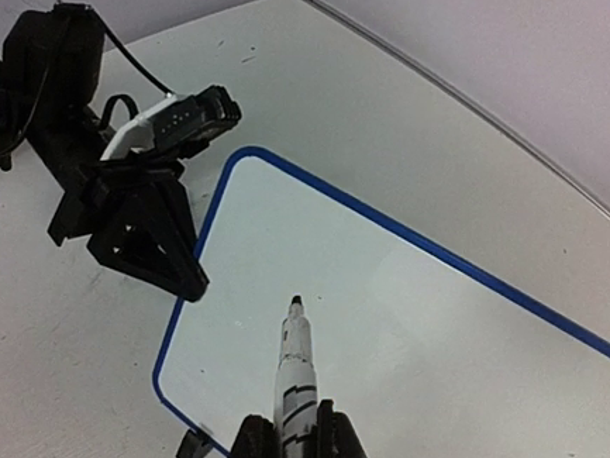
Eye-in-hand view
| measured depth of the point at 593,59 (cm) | 48.2 |
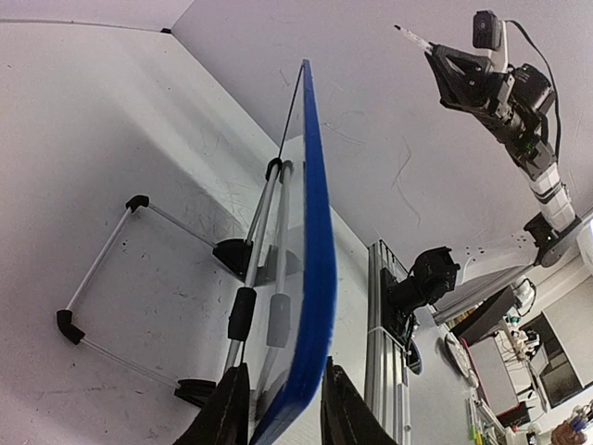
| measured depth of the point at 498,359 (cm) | 127.1 |
